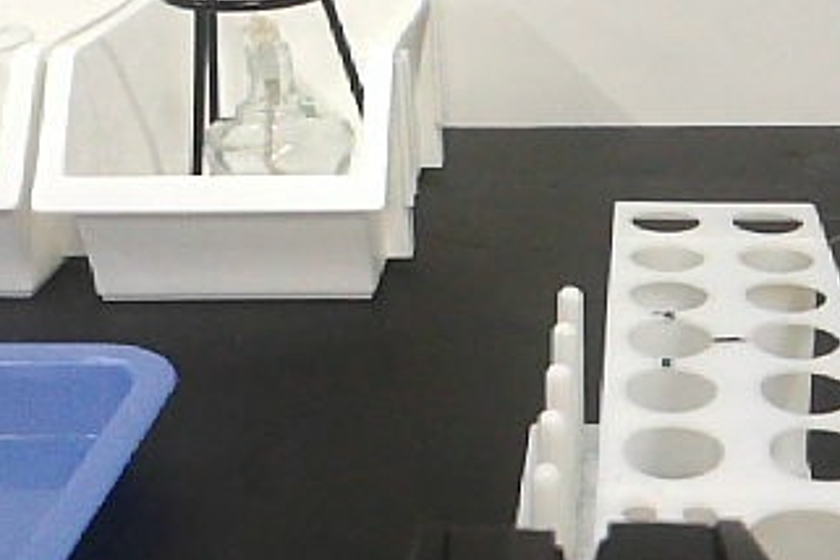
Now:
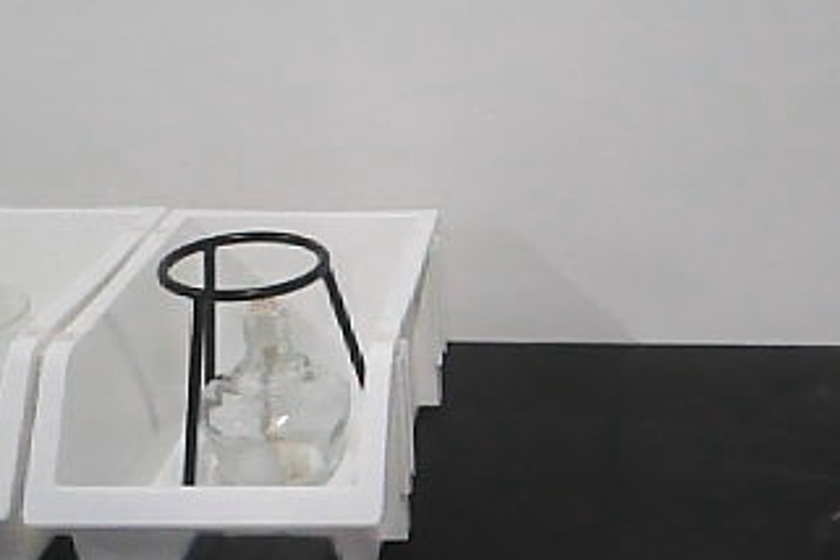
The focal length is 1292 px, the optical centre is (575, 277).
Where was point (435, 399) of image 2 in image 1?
[437, 161]
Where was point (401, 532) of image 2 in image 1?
[405, 250]
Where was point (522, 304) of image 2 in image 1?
[522, 88]
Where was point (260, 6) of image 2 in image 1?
out of view
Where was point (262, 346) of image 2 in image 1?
[265, 78]
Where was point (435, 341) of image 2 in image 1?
[437, 108]
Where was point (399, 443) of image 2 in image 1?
[400, 152]
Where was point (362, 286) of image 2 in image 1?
[363, 47]
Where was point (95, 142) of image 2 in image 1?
out of view
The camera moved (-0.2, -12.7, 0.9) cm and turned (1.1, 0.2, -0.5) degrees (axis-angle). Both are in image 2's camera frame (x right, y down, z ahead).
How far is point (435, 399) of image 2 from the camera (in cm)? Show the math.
Match in image 1: (437, 161)
Lens distortion: small
Corrected for the turn = (437, 161) rotated by (-1.1, -0.2, 0.5) degrees = (434, 185)
Shift in y = 185 − 399 = -214 px
Pixels from centre = 185 − 277 = -92 px
Depth = (focal length × move down − pixels from centre × move ahead) / shift = (1292 × (-12.7) − (-92) × 0.9) / (-214) = (-16408.4 − (-82.8)) / (-214) = -16325.6 / (-214) = 76.3 cm
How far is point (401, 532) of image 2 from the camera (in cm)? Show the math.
Match in image 1: (405, 250)
Lens distortion: small
Corrected for the turn = (405, 250) rotated by (-1.1, -0.2, 0.5) degrees = (401, 273)
Shift in y = 273 − 532 = -259 px
Pixels from centre = 273 − 277 = -4 px
Depth = (focal length × move down − pixels from centre × move ahead) / shift = (1292 × (-12.7) − (-4) × 0.9) / (-259) = (-16408.4 − (-3.6)) / (-259) = -16404.8 / (-259) = 63.3 cm
